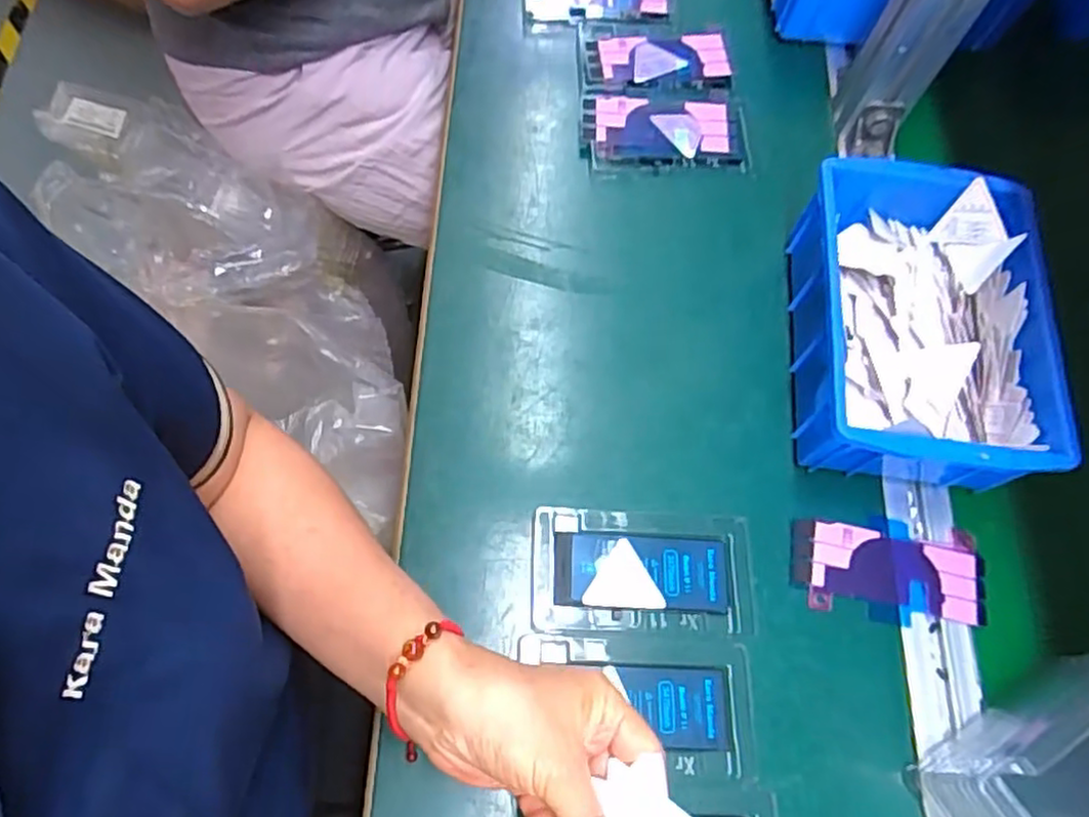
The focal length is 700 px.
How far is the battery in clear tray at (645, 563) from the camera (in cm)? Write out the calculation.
Opposite edges: (531, 570), (748, 570)
Actual size ≈ 12.8 cm
Size in pixels = 748 - 531 = 217 px
Depth = focal length · actual size / size in pixels = 700 · 12.8 / 217 = 41.3 cm
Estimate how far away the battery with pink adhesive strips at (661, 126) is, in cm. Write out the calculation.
Opposite edges: (582, 129), (738, 132)
Actual size ≈ 11.7 cm
Size in pixels = √((738 - 582)² + (132 - 129)²) = 156 px
Depth = focal length · actual size / size in pixels = 700 · 11.7 / 156 = 52.5 cm
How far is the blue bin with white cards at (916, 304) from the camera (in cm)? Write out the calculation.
Opposite edges: (931, 165), (931, 482)
Actual size ≈ 19.9 cm
Size in pixels = 482 - 165 = 317 px
Depth = focal length · actual size / size in pixels = 700 · 19.9 / 317 = 43.9 cm
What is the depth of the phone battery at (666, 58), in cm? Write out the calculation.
Opposite edges: (581, 65), (730, 59)
Actual size ≈ 11.6 cm
Size in pixels = √((730 - 581)² + (65 - 59)²) = 149 px
Depth = focal length · actual size / size in pixels = 700 · 11.6 / 149 = 54.5 cm
